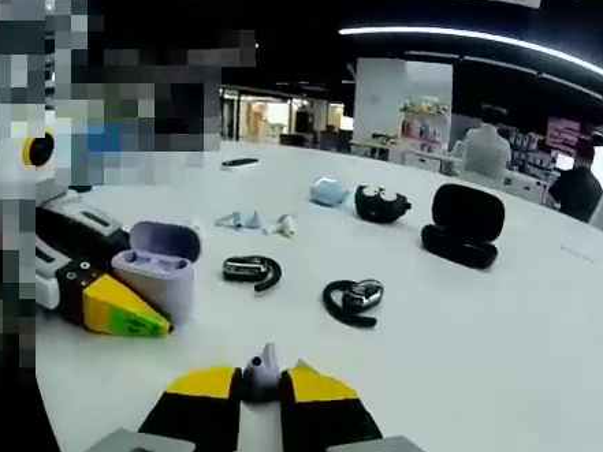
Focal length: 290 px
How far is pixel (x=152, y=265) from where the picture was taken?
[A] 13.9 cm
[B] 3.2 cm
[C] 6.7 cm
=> A
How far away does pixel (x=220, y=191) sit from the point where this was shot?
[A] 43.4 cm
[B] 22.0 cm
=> A
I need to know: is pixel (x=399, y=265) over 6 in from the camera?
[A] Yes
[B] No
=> A
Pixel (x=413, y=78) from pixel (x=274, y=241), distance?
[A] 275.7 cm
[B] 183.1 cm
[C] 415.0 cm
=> C
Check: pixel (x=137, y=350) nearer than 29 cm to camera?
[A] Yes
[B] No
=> A
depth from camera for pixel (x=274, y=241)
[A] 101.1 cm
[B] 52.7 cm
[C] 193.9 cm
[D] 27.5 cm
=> D
